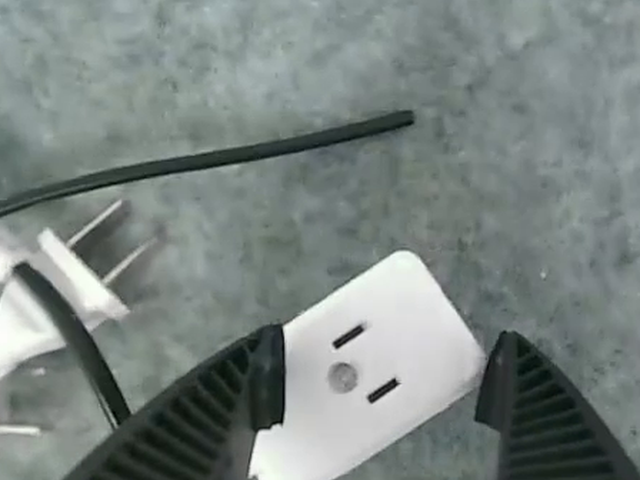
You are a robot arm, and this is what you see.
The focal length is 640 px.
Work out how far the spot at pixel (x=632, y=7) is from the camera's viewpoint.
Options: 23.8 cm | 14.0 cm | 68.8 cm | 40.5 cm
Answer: 14.0 cm
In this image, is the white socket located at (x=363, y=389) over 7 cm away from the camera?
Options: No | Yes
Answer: Yes
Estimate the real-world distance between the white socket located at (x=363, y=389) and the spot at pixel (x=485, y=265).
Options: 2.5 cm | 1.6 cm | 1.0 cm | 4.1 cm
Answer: 4.1 cm
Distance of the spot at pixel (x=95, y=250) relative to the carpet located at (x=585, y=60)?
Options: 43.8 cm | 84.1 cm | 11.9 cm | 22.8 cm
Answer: 11.9 cm
